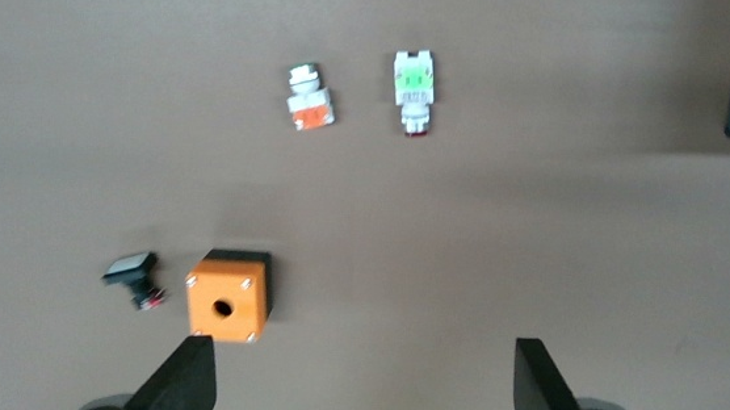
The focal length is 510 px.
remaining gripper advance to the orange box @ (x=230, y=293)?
Around 13.9 in to go.
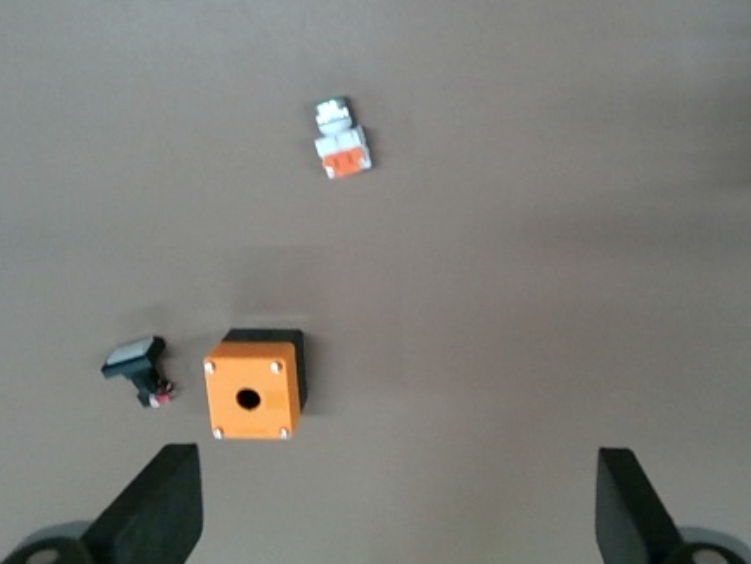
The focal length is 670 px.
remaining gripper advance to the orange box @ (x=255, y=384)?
Around 15.9 in to go.
